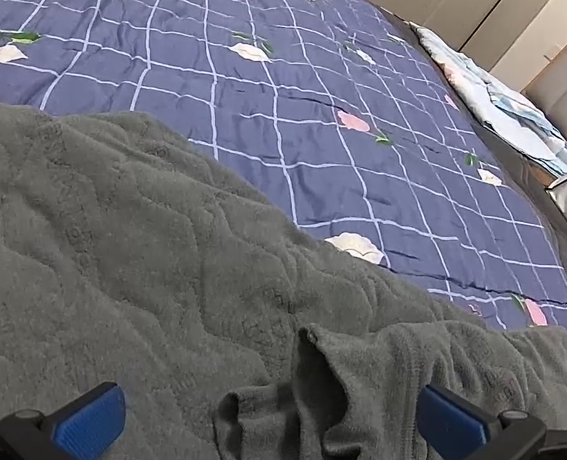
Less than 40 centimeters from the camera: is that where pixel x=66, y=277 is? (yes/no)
yes
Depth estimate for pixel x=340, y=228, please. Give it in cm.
Roughly 34.5 centimeters from the viewpoint.
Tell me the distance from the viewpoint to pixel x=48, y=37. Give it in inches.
Estimated at 13.7 inches.
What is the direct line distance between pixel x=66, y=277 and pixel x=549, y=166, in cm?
It comes to 119.3 centimeters.
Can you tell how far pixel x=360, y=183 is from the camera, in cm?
Depth: 38.9 centimeters.
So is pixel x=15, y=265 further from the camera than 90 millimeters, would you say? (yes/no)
yes
